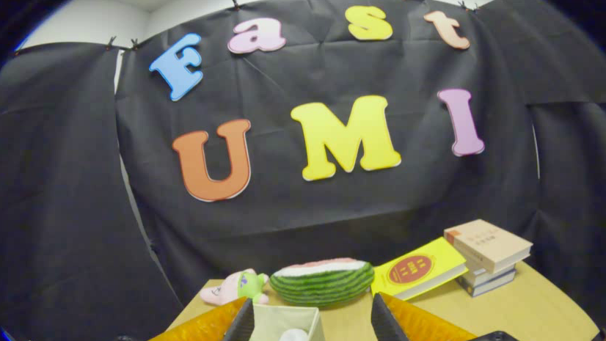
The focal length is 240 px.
Prompt: In three-dimensional space, how far apart are pixel (x=194, y=68) and pixel (x=132, y=221), in cm?
Response: about 81 cm

Prompt: Tell me how far into the scene pixel (x=259, y=56) sits, measured from the camera. Report lengths in cm.
Response: about 83 cm

Prompt: From where this photo was taken, how far away is pixel (x=498, y=274), in cm?
Response: about 40 cm

Prompt: I want to know how far pixel (x=429, y=169) is from the camera. Report lengths in cm.
Response: about 77 cm

Prompt: Work out how far pixel (x=403, y=126) is from pixel (x=259, y=56). Report lengths in cm.
Response: about 63 cm

